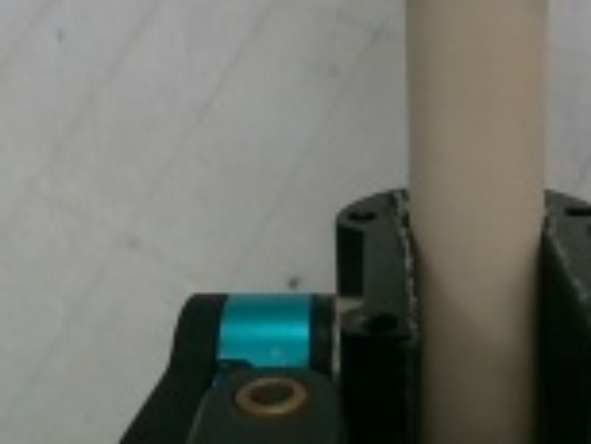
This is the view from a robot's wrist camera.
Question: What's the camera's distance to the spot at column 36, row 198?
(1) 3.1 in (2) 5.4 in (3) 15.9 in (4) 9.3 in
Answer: 2

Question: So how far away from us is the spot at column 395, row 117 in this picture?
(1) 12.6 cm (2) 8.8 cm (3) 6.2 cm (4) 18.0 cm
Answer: 1

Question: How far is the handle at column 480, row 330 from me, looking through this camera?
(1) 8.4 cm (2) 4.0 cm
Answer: 1

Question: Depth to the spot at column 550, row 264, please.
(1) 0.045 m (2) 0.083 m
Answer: 2

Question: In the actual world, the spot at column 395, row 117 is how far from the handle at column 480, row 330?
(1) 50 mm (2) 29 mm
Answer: 1

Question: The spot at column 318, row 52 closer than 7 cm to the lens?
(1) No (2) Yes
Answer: 1

